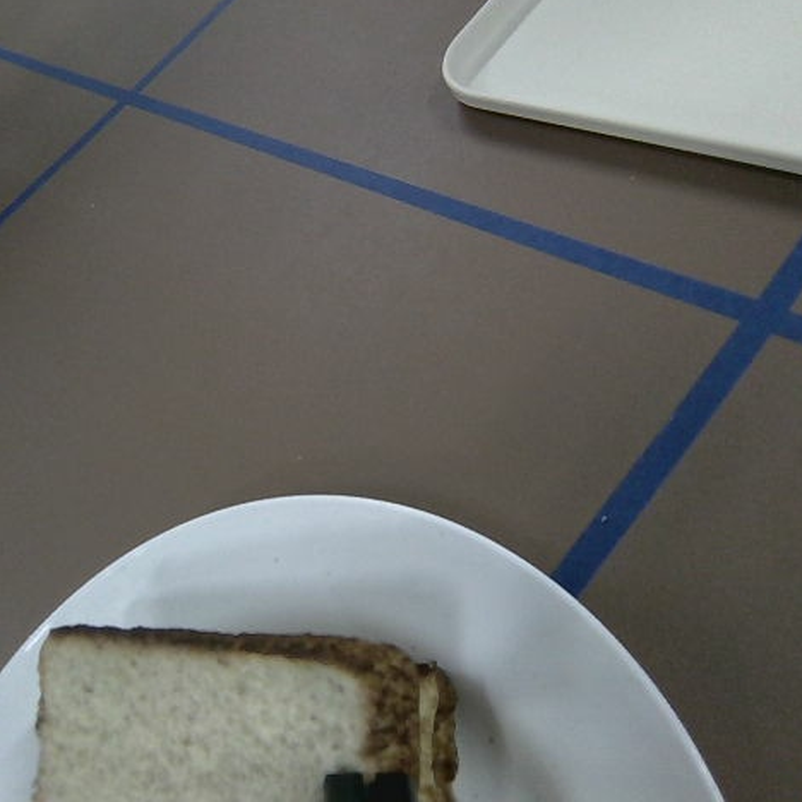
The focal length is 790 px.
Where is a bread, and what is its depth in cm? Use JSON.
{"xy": [149, 715], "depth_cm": 18.5}
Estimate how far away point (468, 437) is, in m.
0.278
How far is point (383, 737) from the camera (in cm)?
16.4
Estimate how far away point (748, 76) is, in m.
0.313
